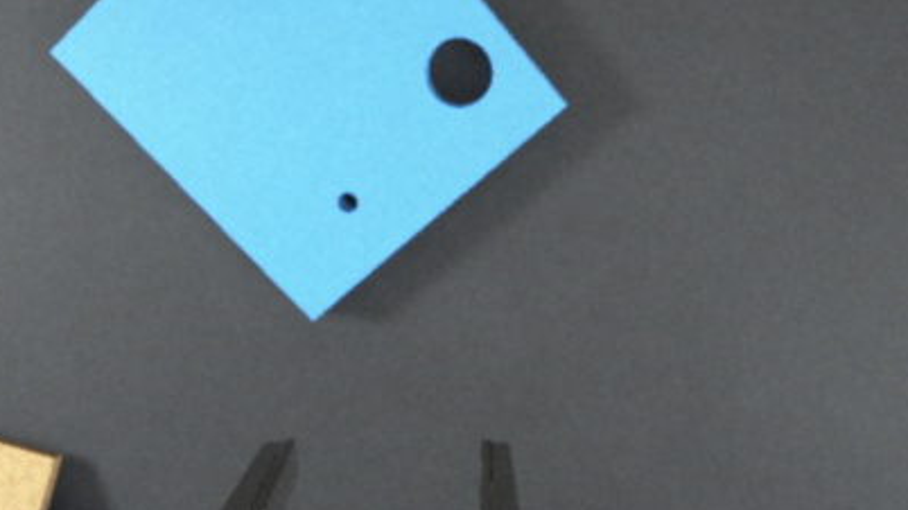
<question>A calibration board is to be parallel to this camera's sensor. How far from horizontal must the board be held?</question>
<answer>17 degrees</answer>
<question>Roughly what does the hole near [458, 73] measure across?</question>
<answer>0.022 m</answer>
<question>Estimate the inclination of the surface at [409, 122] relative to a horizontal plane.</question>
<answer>0 degrees</answer>
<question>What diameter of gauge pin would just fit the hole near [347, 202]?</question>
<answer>0.007 m</answer>
